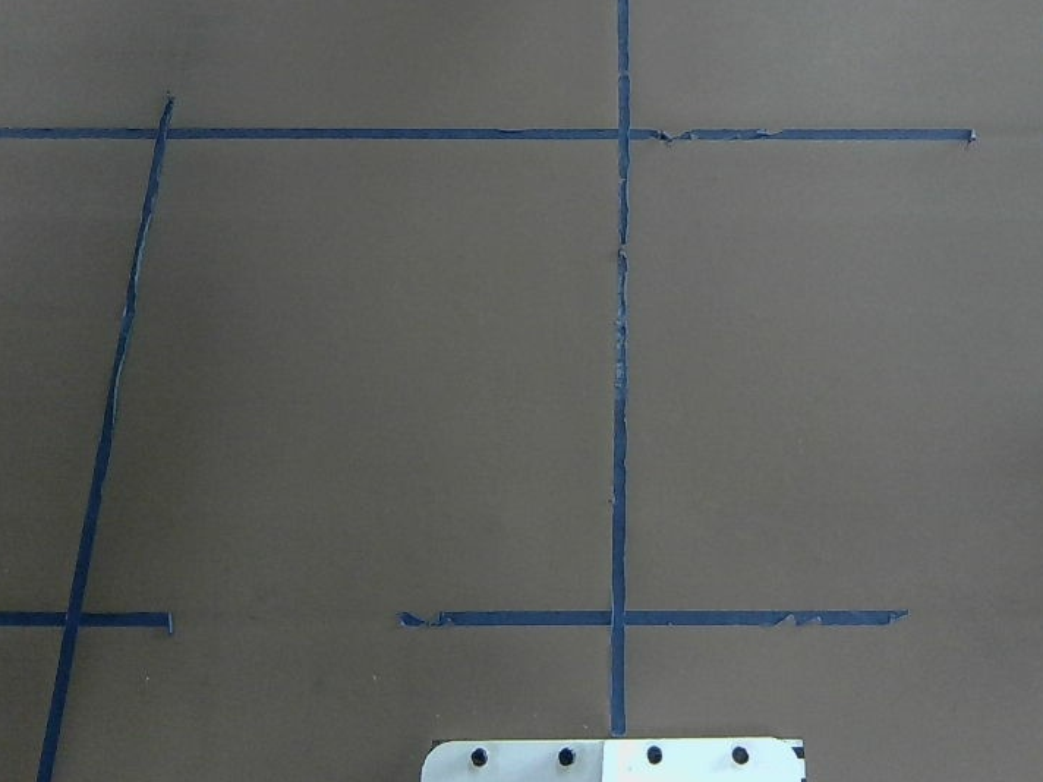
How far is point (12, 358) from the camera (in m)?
0.822
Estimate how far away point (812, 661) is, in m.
0.747
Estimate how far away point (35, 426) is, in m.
0.799
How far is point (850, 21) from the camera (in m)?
0.939
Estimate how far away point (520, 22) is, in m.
0.937
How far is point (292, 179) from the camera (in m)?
0.881
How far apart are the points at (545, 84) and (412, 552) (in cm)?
41.3
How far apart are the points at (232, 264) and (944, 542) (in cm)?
61.3
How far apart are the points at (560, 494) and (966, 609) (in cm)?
31.5
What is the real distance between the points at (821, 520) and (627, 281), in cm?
24.4
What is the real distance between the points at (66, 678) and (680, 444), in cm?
47.5
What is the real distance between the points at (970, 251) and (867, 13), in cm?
24.3
